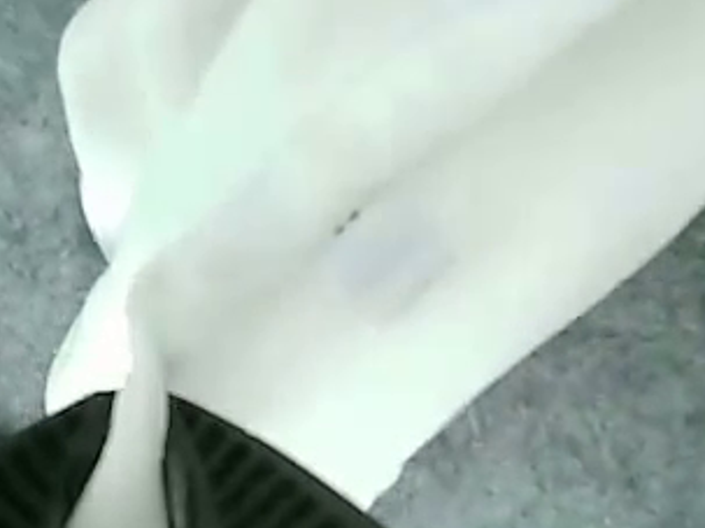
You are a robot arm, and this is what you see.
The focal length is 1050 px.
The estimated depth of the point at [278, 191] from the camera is 0.15 meters.
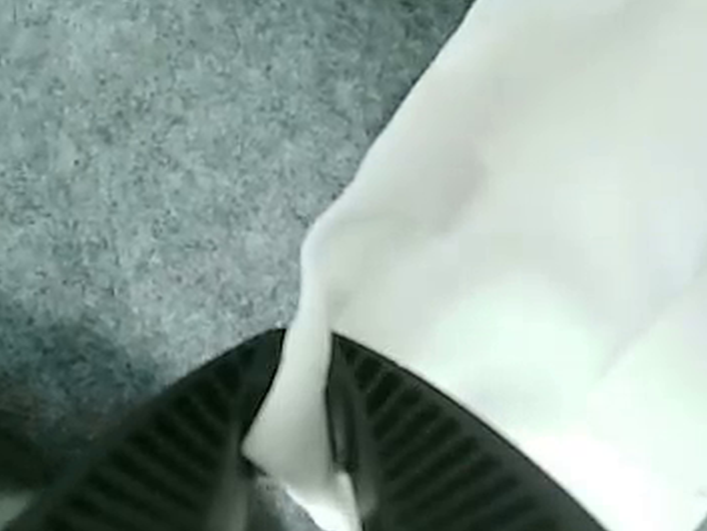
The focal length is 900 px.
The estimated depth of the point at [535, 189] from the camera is 0.16 meters.
